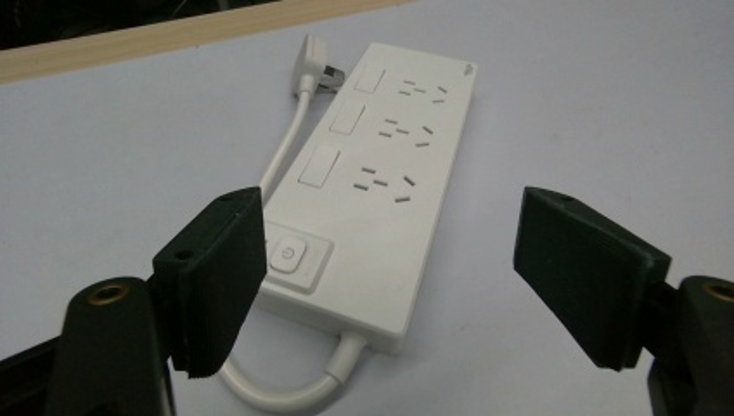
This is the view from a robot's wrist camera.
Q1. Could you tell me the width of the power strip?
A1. Approx. 8.5 cm

